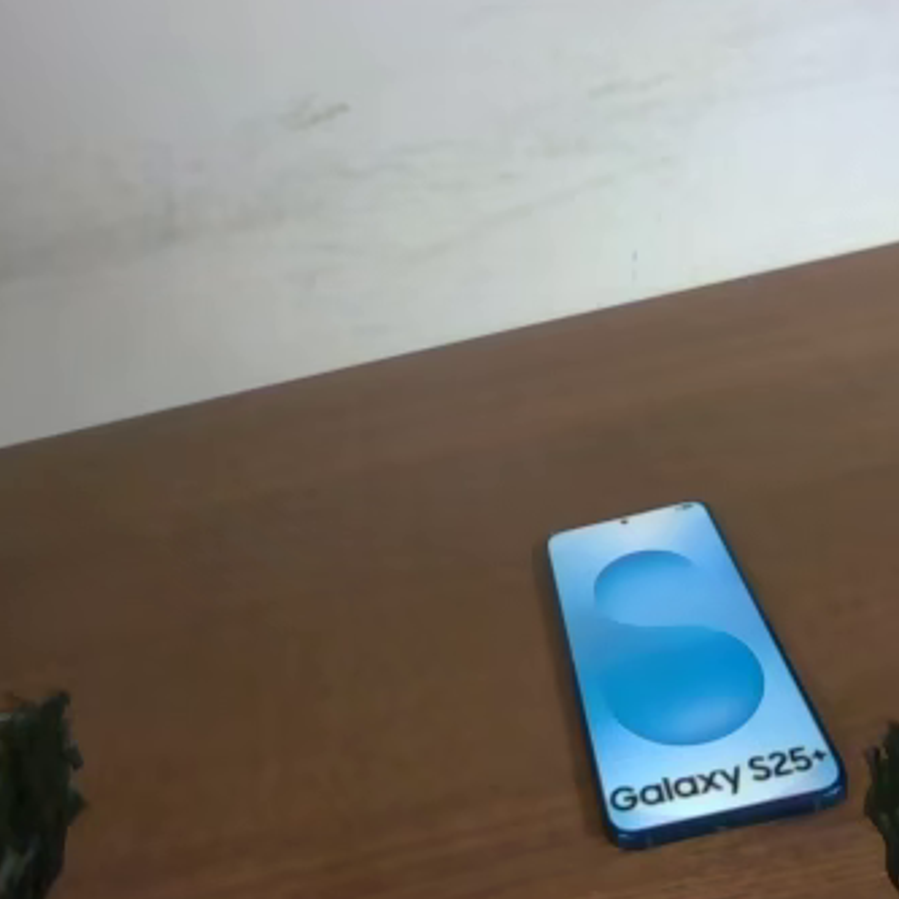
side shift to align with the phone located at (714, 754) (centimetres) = right by 7
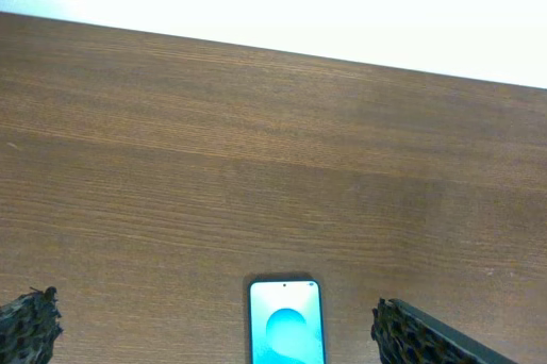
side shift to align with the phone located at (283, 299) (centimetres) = right by 6
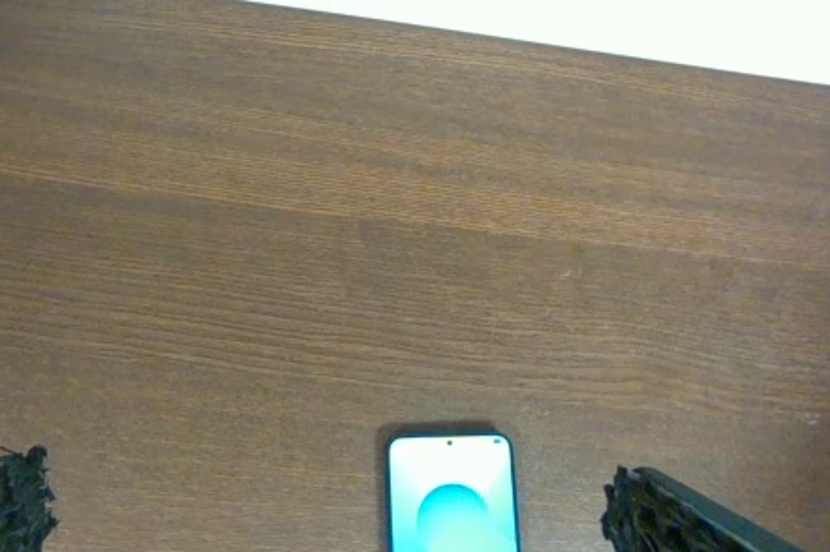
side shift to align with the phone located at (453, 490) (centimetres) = right by 7
